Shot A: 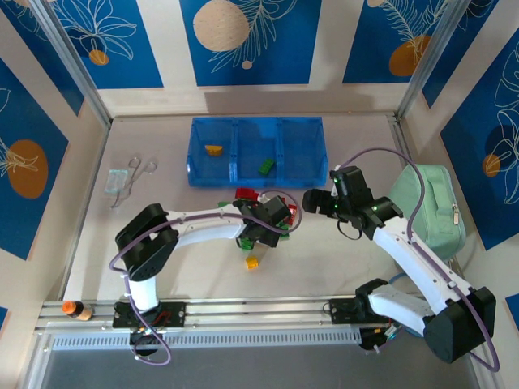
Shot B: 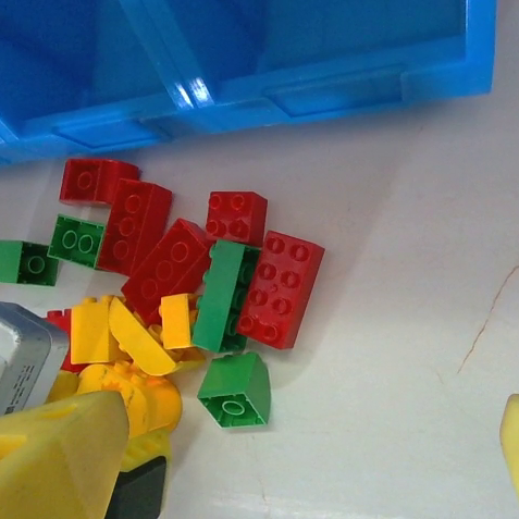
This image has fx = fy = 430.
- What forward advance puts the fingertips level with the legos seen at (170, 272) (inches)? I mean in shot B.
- ~6.6 inches
